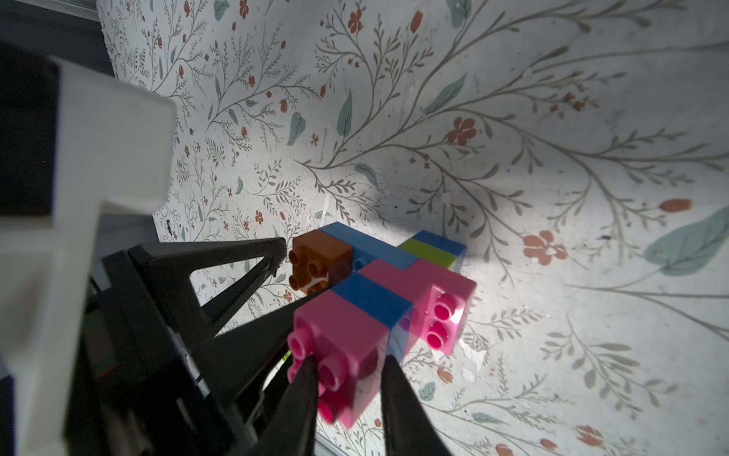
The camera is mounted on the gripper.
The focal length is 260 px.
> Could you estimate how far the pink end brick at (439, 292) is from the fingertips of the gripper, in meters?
0.050 meters
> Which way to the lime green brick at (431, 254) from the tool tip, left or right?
Right
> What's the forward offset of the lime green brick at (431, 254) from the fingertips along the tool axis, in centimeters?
6.5 centimeters
